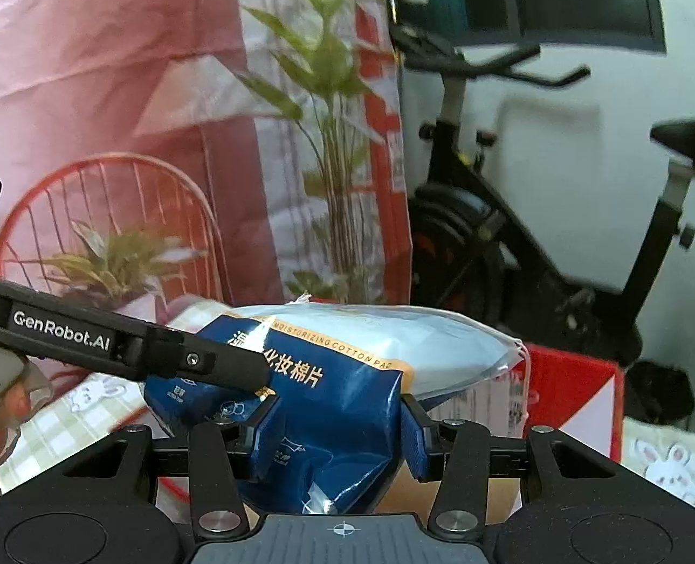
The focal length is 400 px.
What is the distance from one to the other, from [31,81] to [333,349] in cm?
61.7

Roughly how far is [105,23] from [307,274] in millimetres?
645

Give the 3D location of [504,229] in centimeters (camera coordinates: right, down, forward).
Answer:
(39.5, -13.7, 95.7)

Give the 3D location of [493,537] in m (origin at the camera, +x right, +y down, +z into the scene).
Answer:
(0.023, 0.039, 0.050)

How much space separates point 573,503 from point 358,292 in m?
0.925

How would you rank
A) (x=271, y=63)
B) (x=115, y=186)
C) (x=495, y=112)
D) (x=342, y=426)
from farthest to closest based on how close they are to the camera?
(x=495, y=112), (x=271, y=63), (x=115, y=186), (x=342, y=426)

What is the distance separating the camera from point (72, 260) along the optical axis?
0.522 m

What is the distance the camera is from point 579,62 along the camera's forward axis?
860 mm

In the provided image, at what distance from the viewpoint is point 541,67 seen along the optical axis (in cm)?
95.1

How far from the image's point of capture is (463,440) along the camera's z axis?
83 millimetres

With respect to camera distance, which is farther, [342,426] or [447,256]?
[447,256]

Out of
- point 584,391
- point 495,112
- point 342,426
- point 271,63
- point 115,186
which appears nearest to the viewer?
point 342,426

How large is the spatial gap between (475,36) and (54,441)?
5.085ft

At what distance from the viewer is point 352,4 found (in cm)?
74.0

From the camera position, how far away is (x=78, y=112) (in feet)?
1.538

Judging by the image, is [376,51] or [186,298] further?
[376,51]

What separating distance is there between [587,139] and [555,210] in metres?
0.245

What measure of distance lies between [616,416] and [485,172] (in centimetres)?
111.0

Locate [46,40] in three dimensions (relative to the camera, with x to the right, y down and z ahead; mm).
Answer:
(-444, -374, 390)

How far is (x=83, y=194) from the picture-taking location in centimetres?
51.2

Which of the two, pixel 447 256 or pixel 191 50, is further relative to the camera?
pixel 447 256

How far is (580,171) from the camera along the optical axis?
978mm

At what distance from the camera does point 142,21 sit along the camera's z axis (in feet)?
1.599
